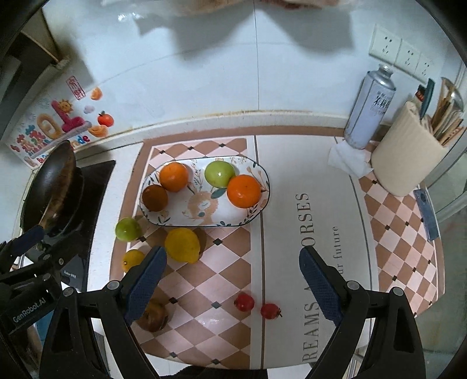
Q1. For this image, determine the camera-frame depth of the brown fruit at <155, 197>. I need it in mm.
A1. ~320 millimetres

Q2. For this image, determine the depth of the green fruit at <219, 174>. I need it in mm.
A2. ~328 millimetres

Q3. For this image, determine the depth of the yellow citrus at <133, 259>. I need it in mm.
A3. ~273 millimetres

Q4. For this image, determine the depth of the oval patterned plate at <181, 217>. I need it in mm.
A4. ~343 millimetres

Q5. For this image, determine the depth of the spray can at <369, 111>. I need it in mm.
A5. ~282 millimetres

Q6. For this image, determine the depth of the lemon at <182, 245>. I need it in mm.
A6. ~276 millimetres

